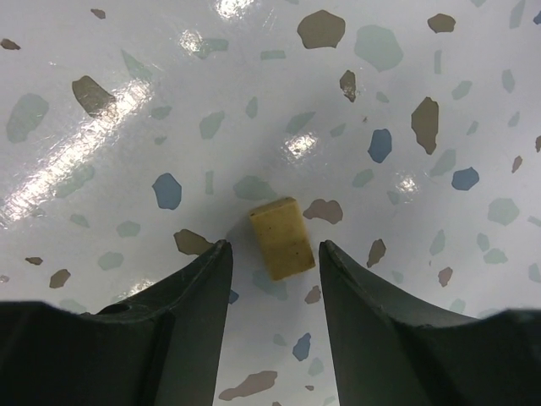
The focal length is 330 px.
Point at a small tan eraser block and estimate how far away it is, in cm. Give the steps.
Position in the image: (276, 222)
Edges: (271, 203), (295, 273)
Apparent size = √((295 - 271)² + (273 - 203)²) = 74 px
Real size ≈ 3.3 cm
Distance from the camera = focal length · real size / apparent size = 330 · 3.3 / 74 = 14.7 cm
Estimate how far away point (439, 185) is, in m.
0.168
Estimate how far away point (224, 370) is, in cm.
16.7
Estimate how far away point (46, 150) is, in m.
0.133
